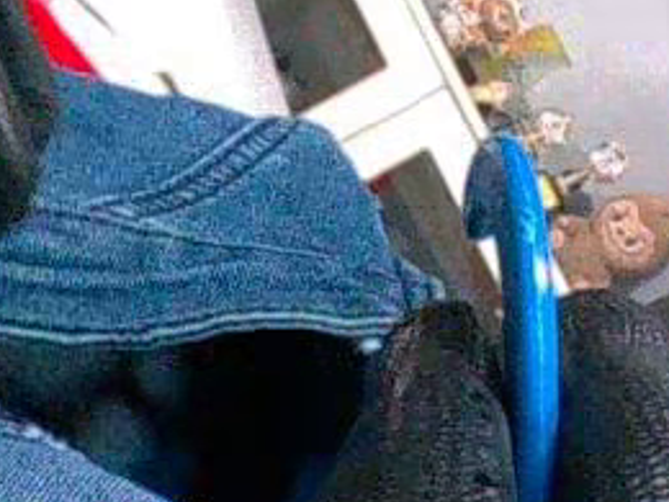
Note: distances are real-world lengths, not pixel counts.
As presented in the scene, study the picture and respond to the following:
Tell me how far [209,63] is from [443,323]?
77.1 cm

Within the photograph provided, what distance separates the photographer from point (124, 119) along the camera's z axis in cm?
23.5

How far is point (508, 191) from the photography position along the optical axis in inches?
3.17

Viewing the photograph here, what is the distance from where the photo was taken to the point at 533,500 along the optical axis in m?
0.07

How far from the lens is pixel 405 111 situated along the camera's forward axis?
53.48 inches

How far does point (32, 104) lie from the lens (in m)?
0.21

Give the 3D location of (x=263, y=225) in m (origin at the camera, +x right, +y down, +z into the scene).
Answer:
(-0.015, -0.005, 0.220)

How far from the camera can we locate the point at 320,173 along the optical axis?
241mm

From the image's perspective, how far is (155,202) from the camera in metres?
0.22

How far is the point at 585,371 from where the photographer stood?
0.07 meters

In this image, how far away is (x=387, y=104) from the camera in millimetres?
1365

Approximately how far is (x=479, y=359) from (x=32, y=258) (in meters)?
0.13

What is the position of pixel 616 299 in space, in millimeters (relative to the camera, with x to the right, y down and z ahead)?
(23, 4, 83)

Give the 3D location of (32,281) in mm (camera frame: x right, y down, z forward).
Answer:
(-54, 5, 190)
